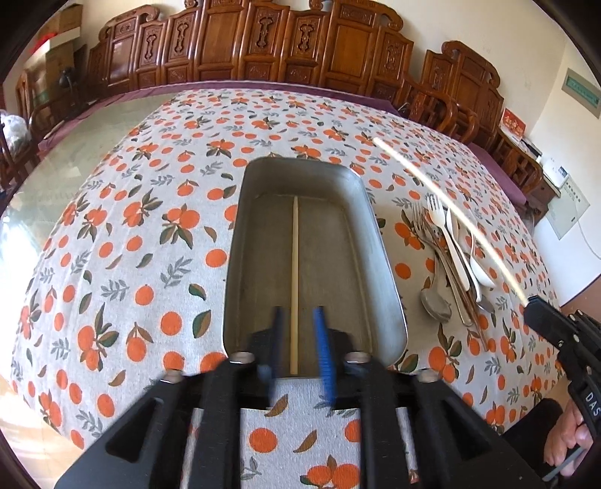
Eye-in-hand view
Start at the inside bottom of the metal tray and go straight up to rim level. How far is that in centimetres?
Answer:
4.8 cm.
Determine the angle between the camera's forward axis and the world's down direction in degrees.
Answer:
38°.
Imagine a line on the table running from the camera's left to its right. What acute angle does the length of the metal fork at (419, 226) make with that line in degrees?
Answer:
83°.
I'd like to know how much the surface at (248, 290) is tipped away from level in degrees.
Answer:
5°.
